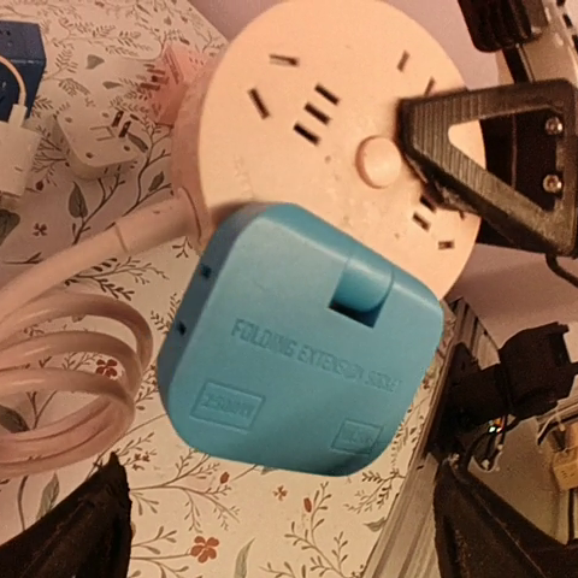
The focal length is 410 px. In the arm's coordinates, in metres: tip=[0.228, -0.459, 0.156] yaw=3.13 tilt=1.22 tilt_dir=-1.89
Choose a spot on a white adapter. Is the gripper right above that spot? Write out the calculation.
White adapter: pixel (90, 135)
Where the gripper would land: (282, 491)
Error right in the picture ≈ -0.086 m
Error up in the picture ≈ 0.245 m
Picture right, in the arm's axes = (cos(yaw), sin(yaw)) = (cos(3.13), sin(3.13)) = (-1.000, 0.012)
Picture up, in the arm's axes = (-sin(yaw), cos(yaw)) = (-0.012, -1.000)
Move = error right × picture right + error up × picture up = -0.086 × (-1.000, 0.012) + 0.245 × (-0.012, -1.000) = (0.083, -0.246) m
Target = tip + move = (0.228, -0.459) + (0.083, -0.246) = (0.311, -0.705) m
Length of the move = √(0.083² + (-0.246)²) = 0.260 m
Lined up (within 0.02 m)? 0.260 ≥ 0.02, so no
